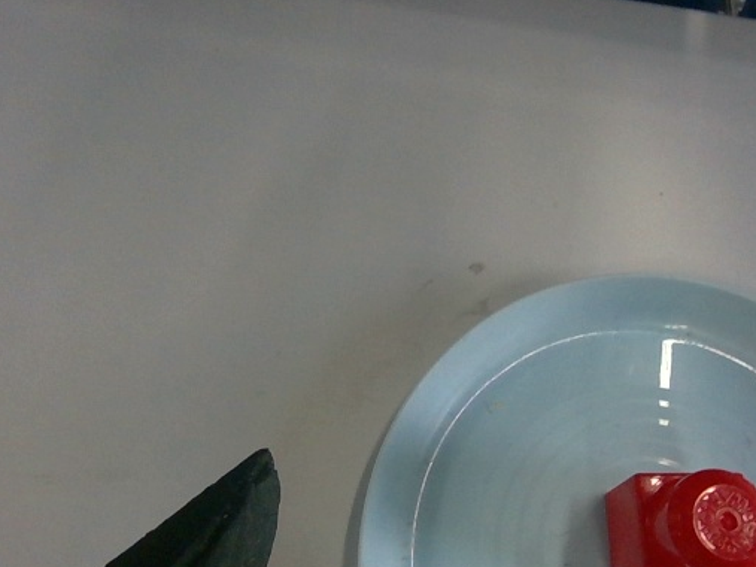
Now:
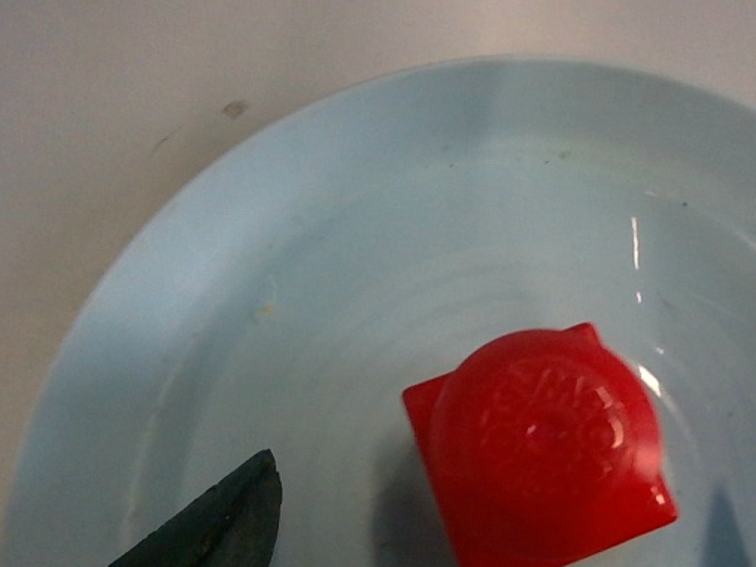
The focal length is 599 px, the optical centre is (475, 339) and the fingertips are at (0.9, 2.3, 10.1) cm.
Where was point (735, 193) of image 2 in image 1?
out of view
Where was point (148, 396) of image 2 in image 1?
[428, 452]
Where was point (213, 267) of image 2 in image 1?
[472, 376]
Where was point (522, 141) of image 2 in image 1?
[664, 323]
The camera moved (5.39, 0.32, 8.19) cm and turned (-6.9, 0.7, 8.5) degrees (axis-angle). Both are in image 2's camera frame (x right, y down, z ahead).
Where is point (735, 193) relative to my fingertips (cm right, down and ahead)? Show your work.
In image 1: out of view, so can't triangulate
Estimated depth ~ 13.6 cm
Right of the camera = (x - centre x) * depth / focal length = (735 - 475) * 13.6 / 599 = 5.9 cm
Down from the camera = (y - centre y) * depth / focal length = (193 - 339) * 13.6 / 599 = -3.3 cm
From the fingertips = (right, down, depth) - fingertips = (5.9, -3.3, 13.6) - (0.9, 2.3, 10.1) = (5.0, -5.6, 3.5) cm
Would closing now pinch that exact spot? no
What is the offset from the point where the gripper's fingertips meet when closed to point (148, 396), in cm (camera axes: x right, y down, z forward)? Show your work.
In image 1: (428, 452)
Lens distortion: small
Without the rotation = (428, 452) rotated by (6.9, -0.7, -8.5) degrees = (433, 385)
Parallax in x = 433 - 148 = 285 px
Pixels from centre = 433 - 475 = -42 px
Depth = (focal length * move right - pixels from centre * move ahead) / parallax = (599 * 5.39 - (-42) * 8.19) / 285 = (3228.61 - (-343.98)) / 285 = 3572.59 / 285 = 12.5 cm
Right of the camera = (x - centre x) * depth / focal length = (148 - 475) * 12.5 / 599 = -6.8 cm
Down from the camera = (y - centre y) * depth / focal length = (396 - 339) * 12.5 / 599 = 1.2 cm
From the fingertips = (right, down, depth) - fingertips = (-6.8, 1.2, 12.5) - (0.9, 2.3, 10.1) = (-7.7, -1.1, 2.4) cm
Would closing now pinch that exact spot? no
